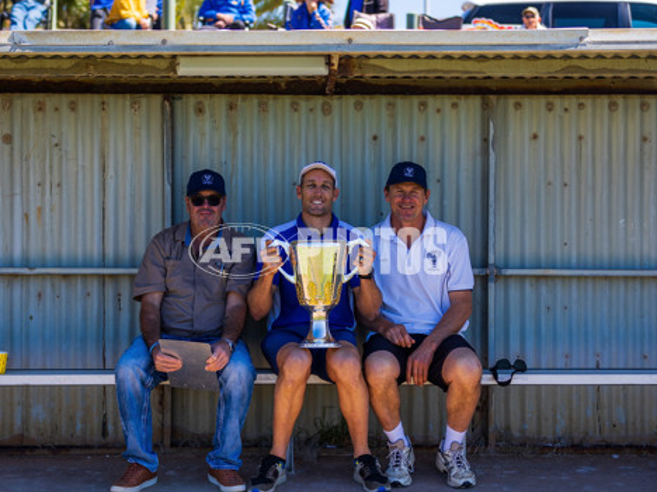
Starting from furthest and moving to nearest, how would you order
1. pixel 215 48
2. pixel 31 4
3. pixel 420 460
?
pixel 31 4, pixel 420 460, pixel 215 48

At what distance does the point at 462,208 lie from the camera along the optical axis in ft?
19.3

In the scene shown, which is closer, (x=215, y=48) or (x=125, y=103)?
(x=215, y=48)

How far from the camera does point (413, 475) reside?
527 centimetres

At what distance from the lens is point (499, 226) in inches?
231

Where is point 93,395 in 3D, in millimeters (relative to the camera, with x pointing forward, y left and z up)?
(5864, 1522, -972)

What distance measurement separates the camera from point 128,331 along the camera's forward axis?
5845 millimetres

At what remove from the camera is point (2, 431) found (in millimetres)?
5838

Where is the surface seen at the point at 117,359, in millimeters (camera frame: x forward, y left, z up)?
(5843, 1362, -733)

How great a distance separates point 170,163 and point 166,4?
146cm

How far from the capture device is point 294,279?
504 centimetres

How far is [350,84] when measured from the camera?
5839 millimetres

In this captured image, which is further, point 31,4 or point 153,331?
point 31,4

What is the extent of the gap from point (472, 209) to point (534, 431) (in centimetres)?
150

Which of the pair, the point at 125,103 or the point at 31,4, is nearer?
the point at 125,103

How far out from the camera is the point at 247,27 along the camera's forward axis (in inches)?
341

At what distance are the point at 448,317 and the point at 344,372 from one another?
0.77 m

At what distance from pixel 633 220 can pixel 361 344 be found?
1.93 metres

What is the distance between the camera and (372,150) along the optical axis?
589 cm

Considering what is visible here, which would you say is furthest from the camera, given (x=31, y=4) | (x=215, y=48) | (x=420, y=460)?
(x=31, y=4)

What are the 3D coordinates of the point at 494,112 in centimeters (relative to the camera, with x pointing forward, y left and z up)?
(585, -107, 86)

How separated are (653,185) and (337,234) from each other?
2.13m

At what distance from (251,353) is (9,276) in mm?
1635
